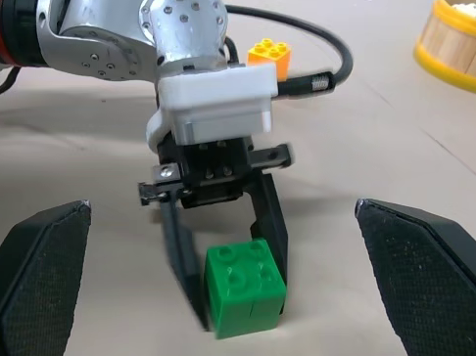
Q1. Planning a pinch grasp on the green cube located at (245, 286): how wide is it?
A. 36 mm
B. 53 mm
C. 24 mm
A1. A. 36 mm

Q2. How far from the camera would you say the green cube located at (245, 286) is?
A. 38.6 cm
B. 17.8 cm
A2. B. 17.8 cm

